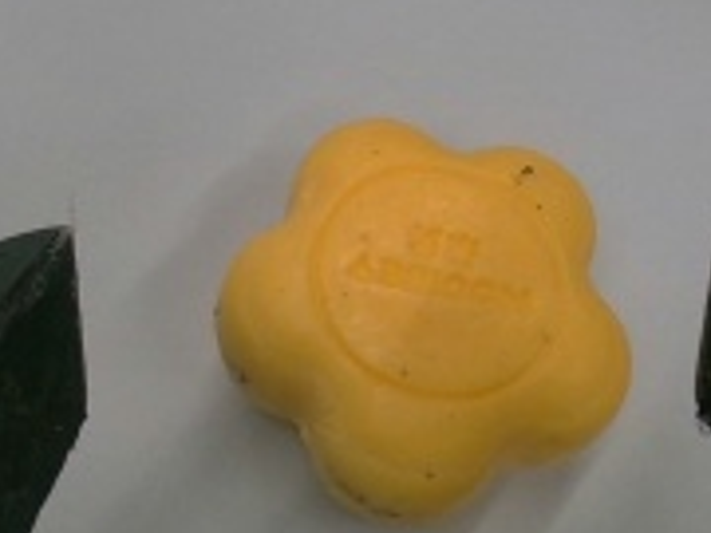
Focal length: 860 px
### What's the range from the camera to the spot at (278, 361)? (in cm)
It's 12.5 cm away.

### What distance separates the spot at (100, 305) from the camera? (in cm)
Estimated at 15.6 cm.

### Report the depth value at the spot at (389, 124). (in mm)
143 mm, roughly.

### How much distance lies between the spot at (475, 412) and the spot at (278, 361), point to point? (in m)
Estimated: 0.029 m.

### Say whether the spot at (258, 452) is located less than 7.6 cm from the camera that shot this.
no

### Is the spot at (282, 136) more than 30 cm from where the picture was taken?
no

